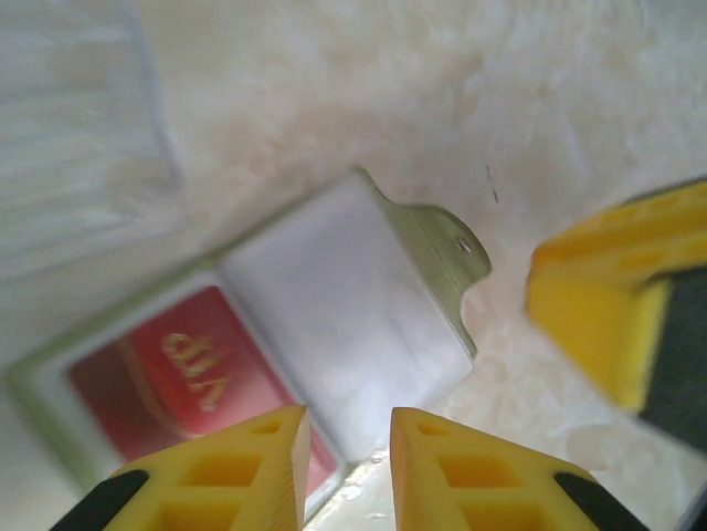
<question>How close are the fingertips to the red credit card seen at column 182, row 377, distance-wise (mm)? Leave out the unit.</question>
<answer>79</answer>
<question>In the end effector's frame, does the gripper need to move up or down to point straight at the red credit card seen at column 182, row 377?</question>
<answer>down</answer>
